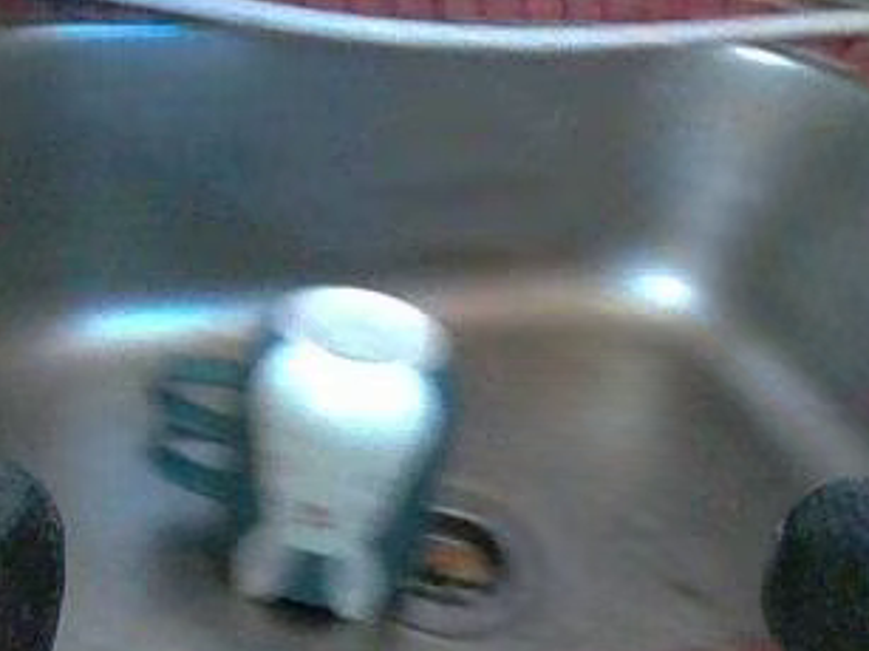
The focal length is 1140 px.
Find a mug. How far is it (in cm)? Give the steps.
Location: (312, 437)
Edges: (259, 599), (327, 286)
Size in pixels = √((327 - 259)² + (599 - 286)²) = 320 px
True size ≈ 11.4 cm
Distance from the camera = focal length · true size / size in pixels = 1140 · 11.4 / 320 = 40.6 cm
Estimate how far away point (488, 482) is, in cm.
48.3
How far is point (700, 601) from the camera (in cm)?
44.8
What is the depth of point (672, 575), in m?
0.458
